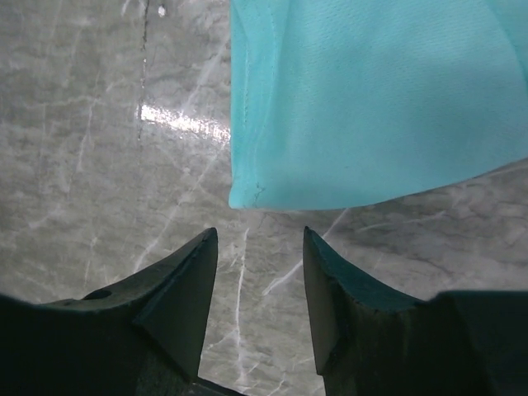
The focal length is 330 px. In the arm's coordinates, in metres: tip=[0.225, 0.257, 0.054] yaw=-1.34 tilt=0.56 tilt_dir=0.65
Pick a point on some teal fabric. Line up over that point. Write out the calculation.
Teal fabric: pixel (369, 102)
Going straight down, the gripper lands at: (276, 209)
Offset right in the image ≈ 0.044 m
Offset up in the image ≈ 0.057 m
Image right, in the arm's axes = (cos(yaw), sin(yaw)) = (cos(-1.34), sin(-1.34)) = (0.229, -0.973)
Image up, in the arm's axes = (-sin(yaw), cos(yaw)) = (0.973, 0.229)
Move = offset right × image right + offset up × image up = 0.044 × (0.229, -0.973) + 0.057 × (0.973, 0.229) = (0.066, -0.030) m
Target = tip + move = (0.225, 0.257) + (0.066, -0.030) = (0.291, 0.227) m
Distance to move = √(0.066² + (-0.030)²) = 0.072 m
Lined up before moving (within 0.02 m)? 0.072 ≥ 0.02, so no
